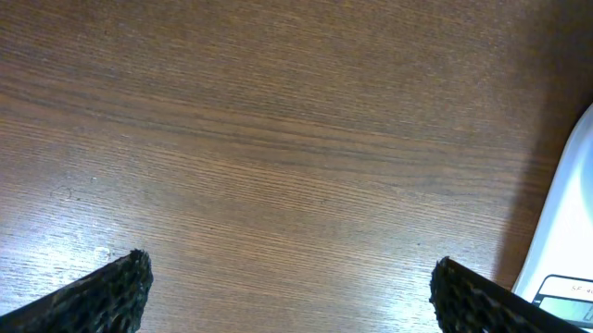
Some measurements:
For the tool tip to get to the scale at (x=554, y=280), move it 18.4 cm right, 9.4 cm down and 8.5 cm forward.
